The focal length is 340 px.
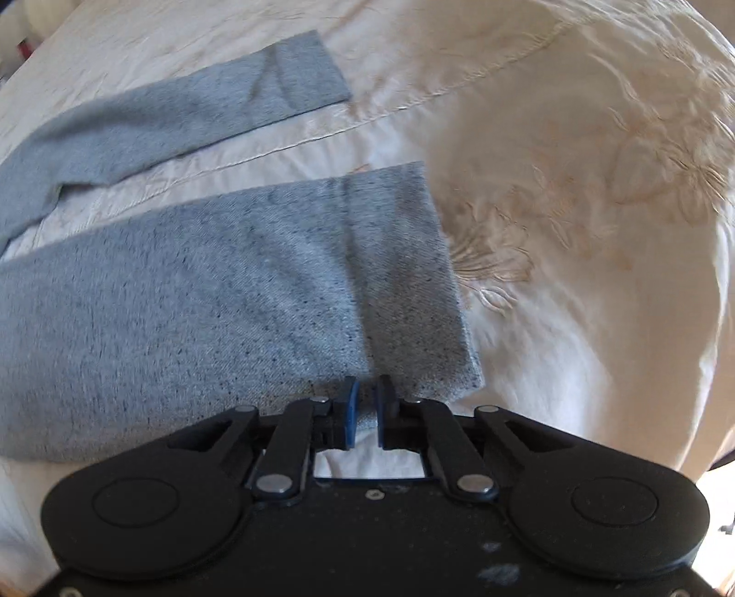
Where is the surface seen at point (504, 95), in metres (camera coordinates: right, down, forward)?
(0.084, -0.137, 0.182)

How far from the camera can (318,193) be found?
16.0 centimetres

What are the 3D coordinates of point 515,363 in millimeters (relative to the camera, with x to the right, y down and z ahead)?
(63, 26, 145)

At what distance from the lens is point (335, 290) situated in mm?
147

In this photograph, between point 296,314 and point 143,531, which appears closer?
point 143,531

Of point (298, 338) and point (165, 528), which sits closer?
point (165, 528)

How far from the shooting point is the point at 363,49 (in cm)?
21.5

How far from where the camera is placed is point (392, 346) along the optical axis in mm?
138

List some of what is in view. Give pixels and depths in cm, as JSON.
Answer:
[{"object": "embroidered cream bedspread", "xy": [573, 229], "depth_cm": 15.5}]

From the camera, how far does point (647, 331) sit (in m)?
0.136

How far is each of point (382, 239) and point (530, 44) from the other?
20.9cm

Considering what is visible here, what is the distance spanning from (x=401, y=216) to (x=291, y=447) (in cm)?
11.7

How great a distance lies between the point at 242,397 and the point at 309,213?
0.292 feet

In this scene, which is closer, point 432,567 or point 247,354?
point 432,567

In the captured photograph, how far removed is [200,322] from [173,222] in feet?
0.186

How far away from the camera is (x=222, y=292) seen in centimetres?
14.4

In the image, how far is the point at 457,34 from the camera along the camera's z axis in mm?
203

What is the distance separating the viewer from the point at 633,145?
0.152 m
